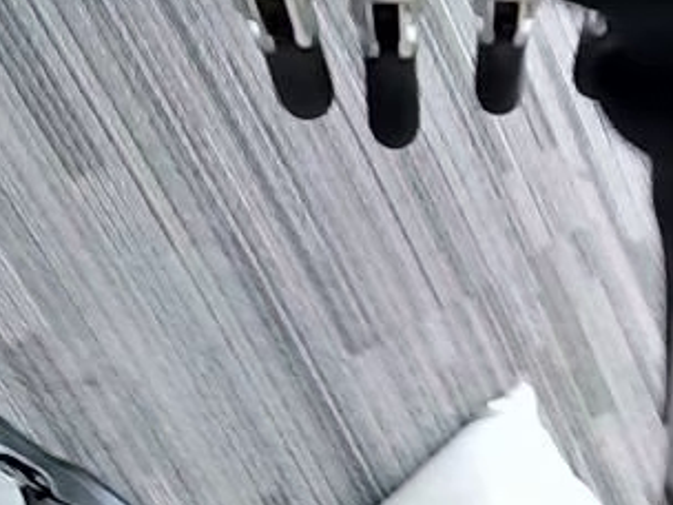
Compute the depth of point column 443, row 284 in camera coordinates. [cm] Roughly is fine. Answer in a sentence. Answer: Point column 443, row 284 sits 65 cm from the camera.
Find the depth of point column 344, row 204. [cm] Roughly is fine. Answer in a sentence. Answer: Along the camera's viewing axis, point column 344, row 204 is 63 cm out.
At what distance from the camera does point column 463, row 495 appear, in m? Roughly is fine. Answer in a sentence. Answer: Point column 463, row 495 sits 0.57 m from the camera.
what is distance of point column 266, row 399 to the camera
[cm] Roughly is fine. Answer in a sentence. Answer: The distance from the camera to point column 266, row 399 is 61 cm.
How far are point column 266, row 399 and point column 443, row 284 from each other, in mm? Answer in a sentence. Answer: distance from point column 266, row 399 to point column 443, row 284 is roughly 198 mm
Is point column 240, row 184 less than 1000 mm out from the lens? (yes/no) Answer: yes
